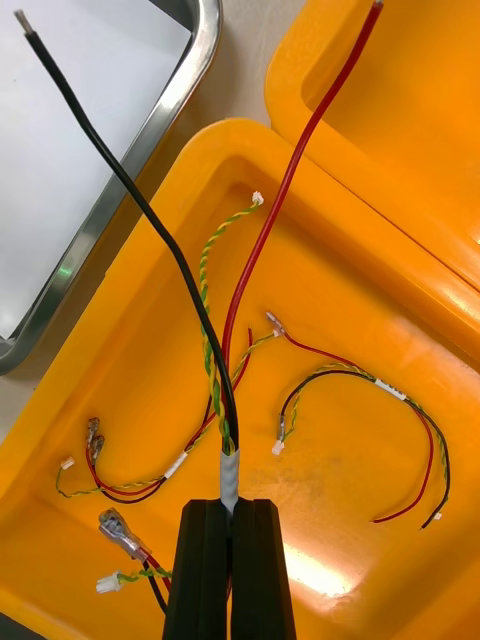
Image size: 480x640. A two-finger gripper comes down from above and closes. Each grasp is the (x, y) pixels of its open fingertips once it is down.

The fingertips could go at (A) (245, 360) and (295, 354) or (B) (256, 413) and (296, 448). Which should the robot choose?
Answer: B

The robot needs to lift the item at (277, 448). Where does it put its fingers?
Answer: [[256, 425], [305, 432]]

